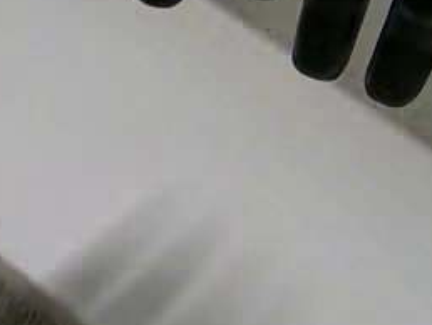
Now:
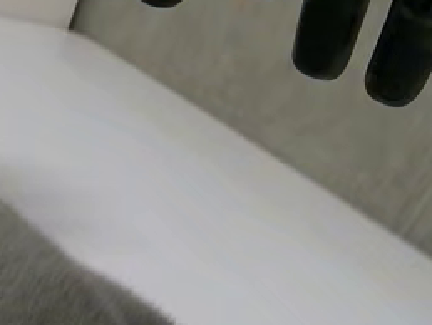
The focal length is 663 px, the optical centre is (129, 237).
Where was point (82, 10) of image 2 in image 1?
out of view
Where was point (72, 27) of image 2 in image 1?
out of view
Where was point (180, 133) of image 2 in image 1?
out of view
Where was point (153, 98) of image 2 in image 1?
out of view
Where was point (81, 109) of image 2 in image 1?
out of view
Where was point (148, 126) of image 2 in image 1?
out of view
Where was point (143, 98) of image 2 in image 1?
out of view
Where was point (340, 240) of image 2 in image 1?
out of view
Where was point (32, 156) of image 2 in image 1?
out of view
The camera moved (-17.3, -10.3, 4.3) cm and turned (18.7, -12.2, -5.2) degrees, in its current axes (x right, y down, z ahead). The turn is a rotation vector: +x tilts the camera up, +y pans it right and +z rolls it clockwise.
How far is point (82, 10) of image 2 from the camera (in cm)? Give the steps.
Match in image 1: out of view, so can't triangulate
Estimated depth ≈ 98.1 cm
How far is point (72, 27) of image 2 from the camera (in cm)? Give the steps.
Match in image 1: out of view, so can't triangulate
Estimated depth ≈ 99.4 cm
